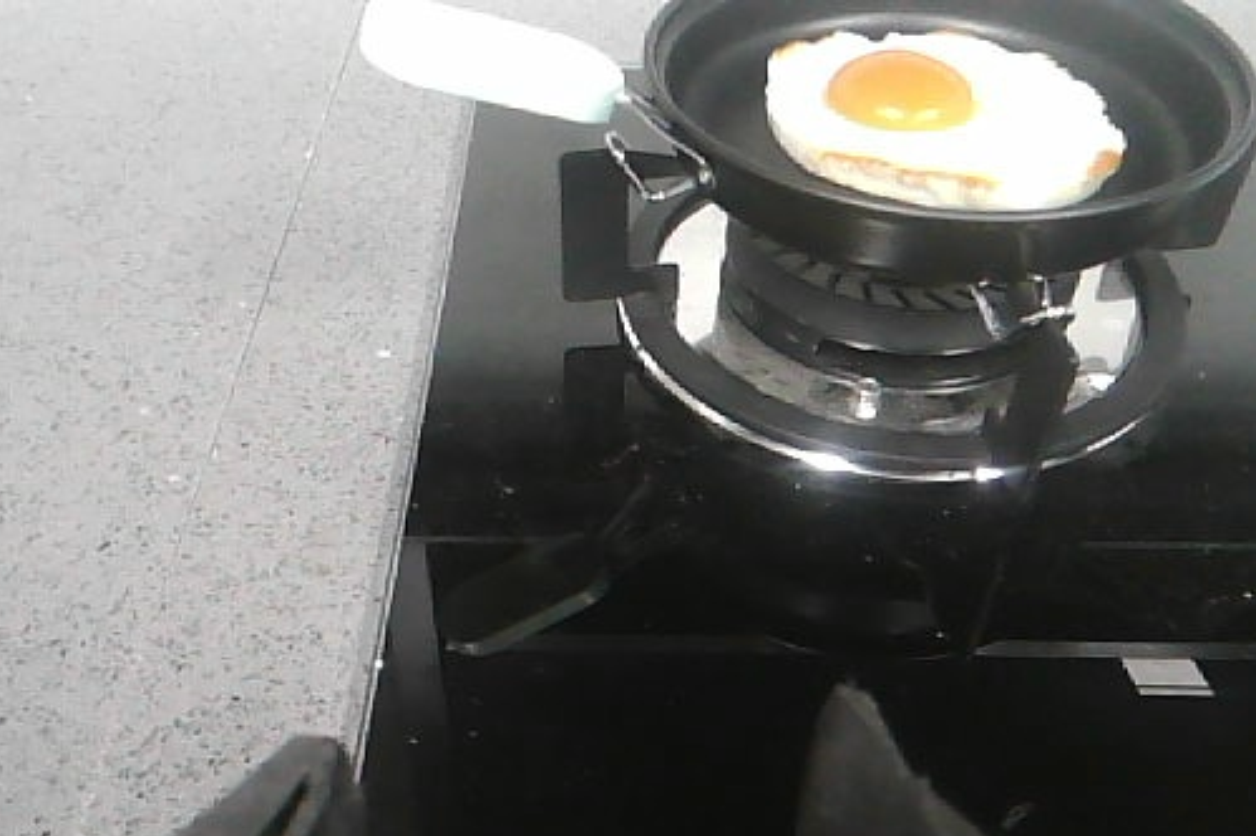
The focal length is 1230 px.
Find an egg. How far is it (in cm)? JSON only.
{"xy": [932, 119], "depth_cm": 34.6}
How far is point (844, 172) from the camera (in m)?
0.336
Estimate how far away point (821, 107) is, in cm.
35.1
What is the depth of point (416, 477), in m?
0.352
